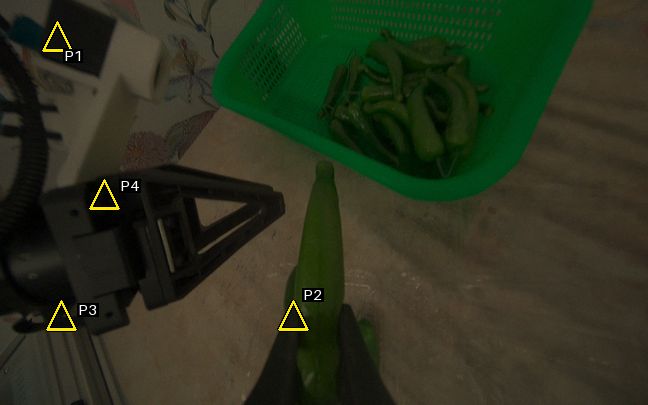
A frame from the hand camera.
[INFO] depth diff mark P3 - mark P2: 3.3 centimetres
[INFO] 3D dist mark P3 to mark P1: 12.1 centimetres
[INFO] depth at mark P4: 10.4 centimetres
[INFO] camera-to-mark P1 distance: 10.1 centimetres
